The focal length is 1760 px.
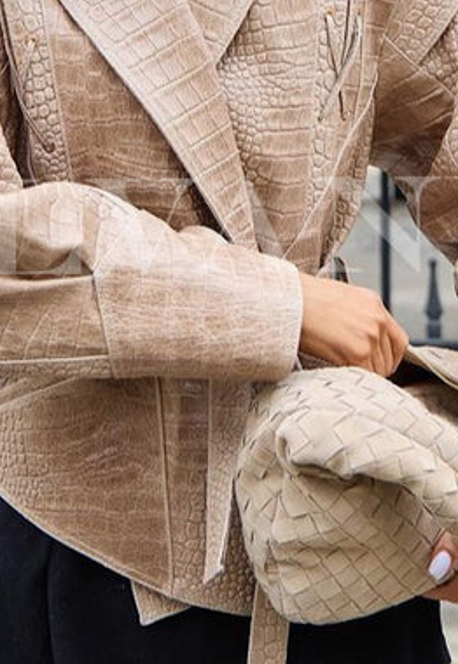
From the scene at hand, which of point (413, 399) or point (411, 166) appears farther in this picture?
point (411, 166)

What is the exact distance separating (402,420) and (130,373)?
23 centimetres

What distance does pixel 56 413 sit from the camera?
166 cm

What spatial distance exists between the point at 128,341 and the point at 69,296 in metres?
0.06

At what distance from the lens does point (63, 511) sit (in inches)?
65.8

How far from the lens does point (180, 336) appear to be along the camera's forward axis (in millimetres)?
1463

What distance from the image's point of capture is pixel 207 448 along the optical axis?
1636 mm

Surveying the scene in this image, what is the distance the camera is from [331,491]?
148 centimetres

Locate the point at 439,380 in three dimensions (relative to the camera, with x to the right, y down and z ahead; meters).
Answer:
(0.20, 0.05, 1.70)

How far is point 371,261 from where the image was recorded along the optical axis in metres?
7.96

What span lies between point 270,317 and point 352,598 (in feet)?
0.86

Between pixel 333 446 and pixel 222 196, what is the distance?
0.92ft

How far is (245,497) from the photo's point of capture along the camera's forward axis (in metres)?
1.53

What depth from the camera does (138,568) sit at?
165 centimetres

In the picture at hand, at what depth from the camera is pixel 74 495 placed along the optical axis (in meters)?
1.67

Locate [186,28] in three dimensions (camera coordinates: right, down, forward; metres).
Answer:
(-0.04, -0.28, 1.60)

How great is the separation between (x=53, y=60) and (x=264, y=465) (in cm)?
42

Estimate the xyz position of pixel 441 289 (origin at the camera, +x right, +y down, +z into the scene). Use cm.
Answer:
(87, -18, 723)

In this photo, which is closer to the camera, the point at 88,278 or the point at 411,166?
the point at 88,278

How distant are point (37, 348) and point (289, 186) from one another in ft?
1.03
